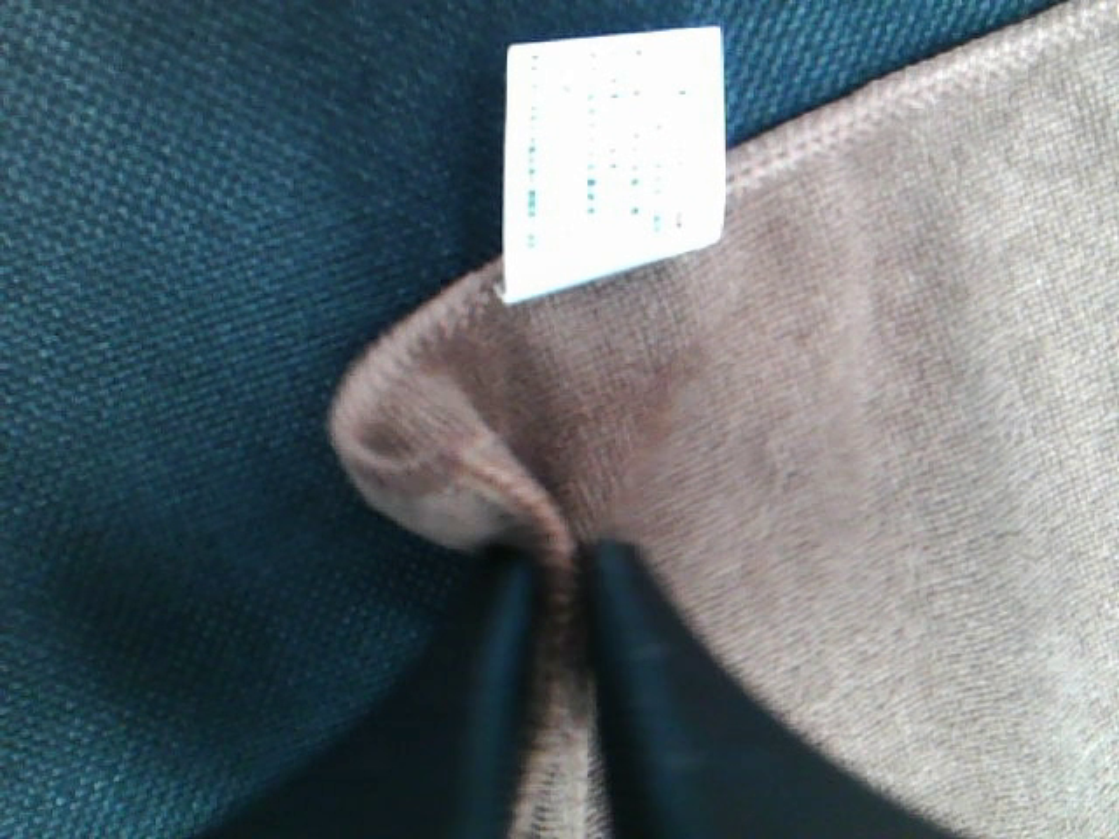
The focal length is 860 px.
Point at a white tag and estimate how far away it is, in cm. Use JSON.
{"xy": [616, 123], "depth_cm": 11.0}
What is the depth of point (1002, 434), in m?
0.131
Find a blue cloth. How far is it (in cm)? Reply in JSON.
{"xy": [242, 182], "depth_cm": 11.0}
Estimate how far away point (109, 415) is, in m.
0.112
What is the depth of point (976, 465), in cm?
13.1
